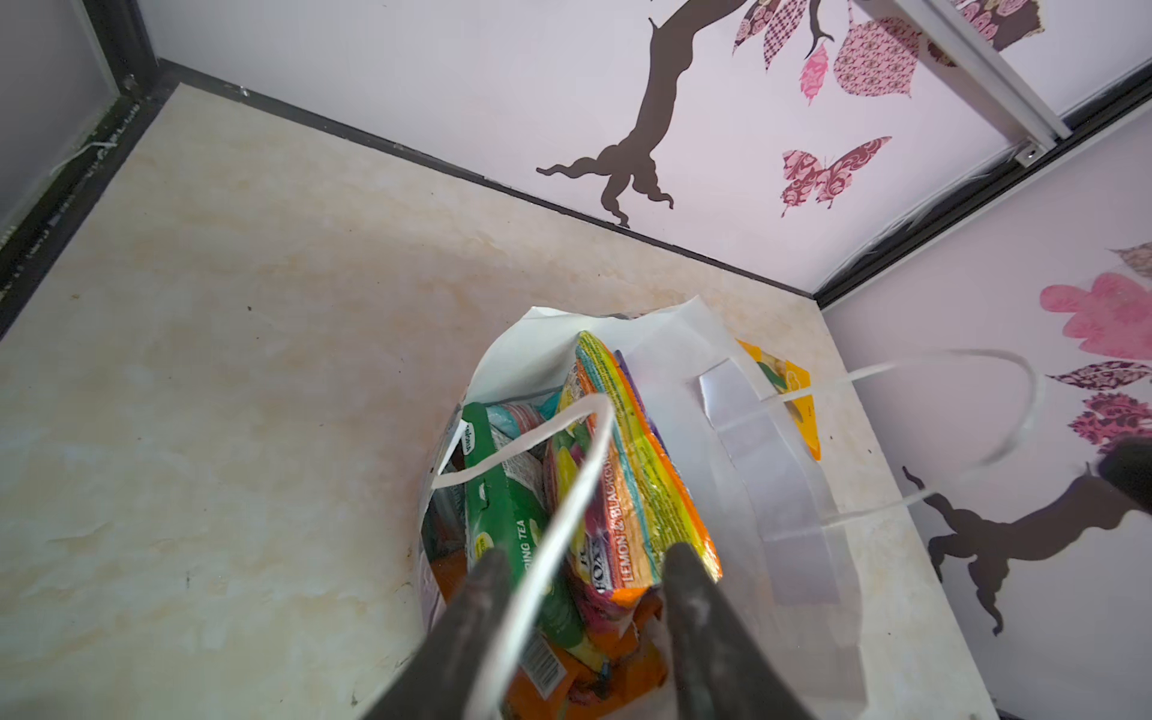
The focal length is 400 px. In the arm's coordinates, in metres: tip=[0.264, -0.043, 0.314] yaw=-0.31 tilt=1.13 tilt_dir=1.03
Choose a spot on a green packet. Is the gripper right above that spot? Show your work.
Green packet: at (506, 518)
Going straight down, the gripper lands at: (413, 627)
Gap right in the image ≈ 0.019 m
Gap up in the image ≈ 0.042 m
Image right, in the arm's axes = (cos(yaw), sin(yaw)) = (cos(-0.31), sin(-0.31)) = (0.952, -0.305)
Image up, in the arm's axes = (-sin(yaw), cos(yaw)) = (0.305, 0.952)
Move = gap right · image right + gap up · image up = 0.019 · (0.952, -0.305) + 0.042 · (0.305, 0.952) = (0.031, 0.034) m
Goal = tip + move = (0.264, -0.043) + (0.031, 0.034) = (0.295, -0.009) m
Distance to move = √(0.031² + 0.034²) = 0.046 m
Lined up (within 0.02 m)? 0.046 ≥ 0.02, so no
